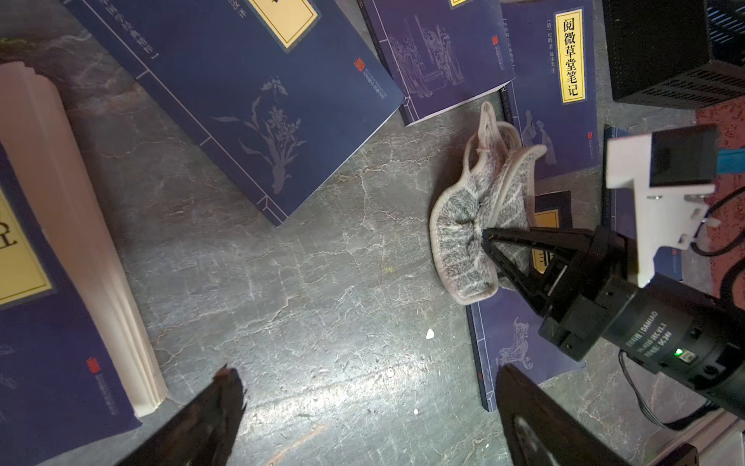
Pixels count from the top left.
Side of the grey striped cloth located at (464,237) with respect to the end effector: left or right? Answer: Right.
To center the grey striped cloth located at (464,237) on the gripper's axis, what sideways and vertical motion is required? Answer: 88 millimeters to the right, 26 millimeters down.
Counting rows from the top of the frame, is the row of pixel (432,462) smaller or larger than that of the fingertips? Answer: Larger.
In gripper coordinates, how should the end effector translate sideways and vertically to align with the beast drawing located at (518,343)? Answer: 155 millimeters to the right, 132 millimeters down.
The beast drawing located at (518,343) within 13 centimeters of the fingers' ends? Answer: No.
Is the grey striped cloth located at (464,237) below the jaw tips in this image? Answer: No.
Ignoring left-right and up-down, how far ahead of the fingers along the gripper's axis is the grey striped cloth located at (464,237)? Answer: ~150 millimeters.
